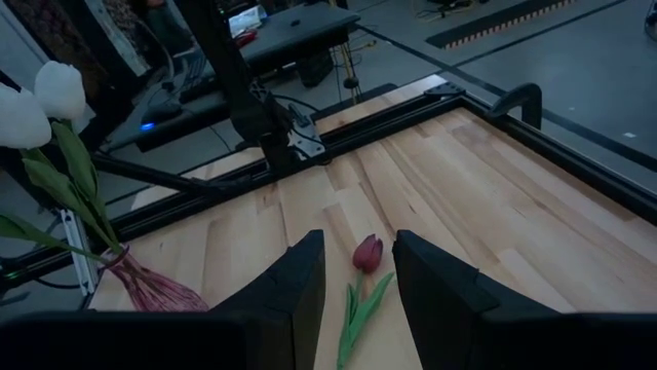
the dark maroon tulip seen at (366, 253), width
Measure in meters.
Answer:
Something like 0.033 m.
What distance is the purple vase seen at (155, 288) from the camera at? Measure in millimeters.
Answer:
Approximately 373 mm.
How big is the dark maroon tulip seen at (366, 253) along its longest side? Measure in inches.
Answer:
I'd put the dark maroon tulip seen at (366, 253) at 1.8 in.
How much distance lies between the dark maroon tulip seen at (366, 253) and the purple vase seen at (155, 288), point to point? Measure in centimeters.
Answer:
I get 24.4 cm.
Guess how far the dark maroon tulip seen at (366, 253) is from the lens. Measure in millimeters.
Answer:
About 396 mm.
